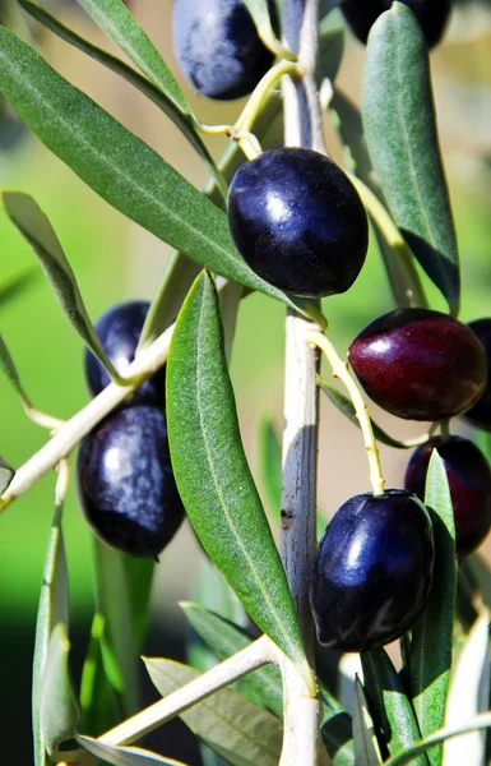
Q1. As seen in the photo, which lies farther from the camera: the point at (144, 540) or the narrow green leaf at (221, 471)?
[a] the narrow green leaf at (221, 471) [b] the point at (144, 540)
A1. b

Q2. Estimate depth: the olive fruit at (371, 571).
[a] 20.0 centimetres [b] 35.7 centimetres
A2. a

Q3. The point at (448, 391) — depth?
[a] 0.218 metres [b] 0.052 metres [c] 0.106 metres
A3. a

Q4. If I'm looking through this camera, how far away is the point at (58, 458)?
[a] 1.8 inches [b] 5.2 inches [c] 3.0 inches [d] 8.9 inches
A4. d

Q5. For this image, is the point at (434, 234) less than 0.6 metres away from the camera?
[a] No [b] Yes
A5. b

